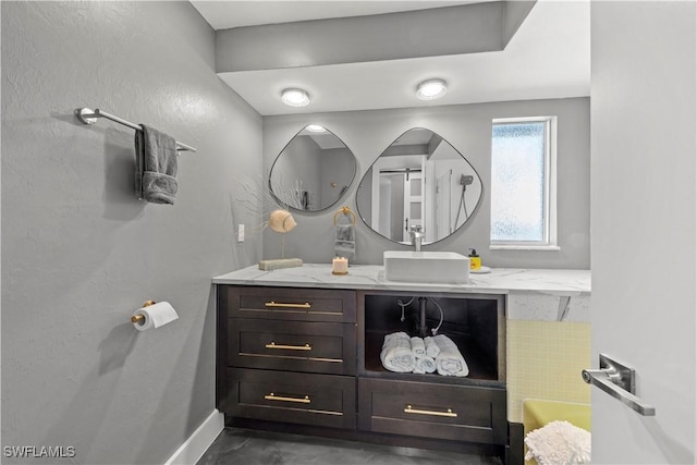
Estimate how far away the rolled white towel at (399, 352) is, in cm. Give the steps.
Edges: (397, 332), (397, 372)
True span ≈ 21.5 cm
Span in the image = 372 − 332 = 40 px
Focal length ≈ 310 px
Distance = focal length × true span ÷ span in the image = 310 × 21.5 ÷ 40 = 166.6 cm
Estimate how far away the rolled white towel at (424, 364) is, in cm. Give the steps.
Edges: (413, 369), (436, 369)
True span ≈ 11.8 cm
Span in the image = 436 − 413 = 23 px
Distance = focal length × true span ÷ span in the image = 310 × 11.8 ÷ 23 = 159.0 cm
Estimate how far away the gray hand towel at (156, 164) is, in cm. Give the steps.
Edges: (154, 128), (154, 203)
True span ≈ 28.8 cm
Span in the image = 203 − 128 = 75 px
Distance = focal length × true span ÷ span in the image = 310 × 28.8 ÷ 75 = 119.0 cm
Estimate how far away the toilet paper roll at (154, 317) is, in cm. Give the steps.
Edges: (132, 324), (172, 306)
True span ≈ 16.9 cm
Span in the image = √((172 − 132)² + (324 − 306)²) = 44 px
Distance = focal length × true span ÷ span in the image = 310 × 16.9 ÷ 44 = 119.1 cm
